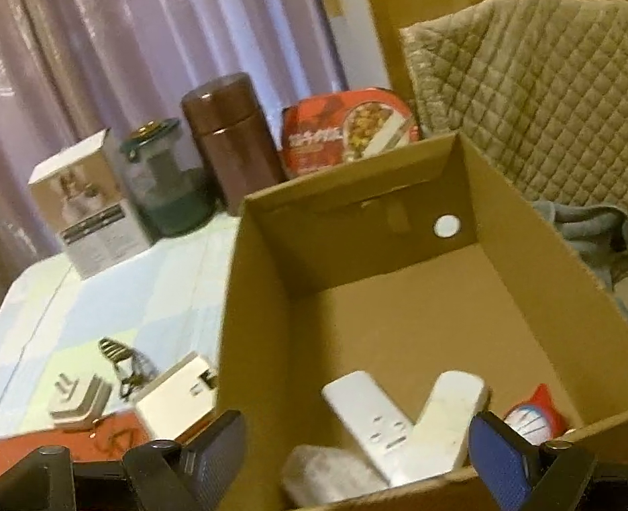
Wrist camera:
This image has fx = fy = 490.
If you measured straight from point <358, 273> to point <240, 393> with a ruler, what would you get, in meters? 0.248 m
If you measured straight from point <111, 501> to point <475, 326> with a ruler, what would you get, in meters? 0.387 m
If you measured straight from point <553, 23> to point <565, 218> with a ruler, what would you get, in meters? 0.327 m
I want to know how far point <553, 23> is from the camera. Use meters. 0.669 m
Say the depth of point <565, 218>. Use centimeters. 77.3 cm
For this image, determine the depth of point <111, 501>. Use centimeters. 8.3 cm
